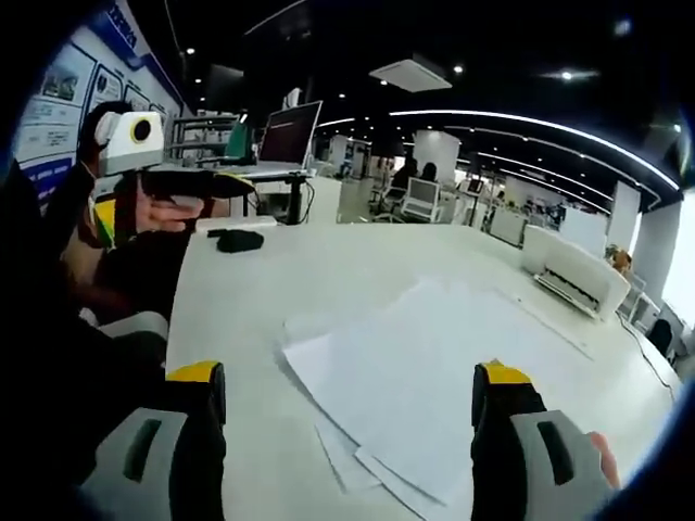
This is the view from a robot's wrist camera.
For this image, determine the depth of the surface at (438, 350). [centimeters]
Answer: Looks like 24.6 centimeters.
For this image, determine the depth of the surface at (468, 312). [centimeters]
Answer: Looks like 32.9 centimeters.
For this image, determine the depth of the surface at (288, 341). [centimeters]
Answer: Looks like 23.3 centimeters.
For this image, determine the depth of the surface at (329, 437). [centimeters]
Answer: Looks like 13.9 centimeters.
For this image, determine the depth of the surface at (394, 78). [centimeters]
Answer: Looks like 251.5 centimeters.
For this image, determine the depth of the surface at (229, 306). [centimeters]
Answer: Looks like 26.5 centimeters.
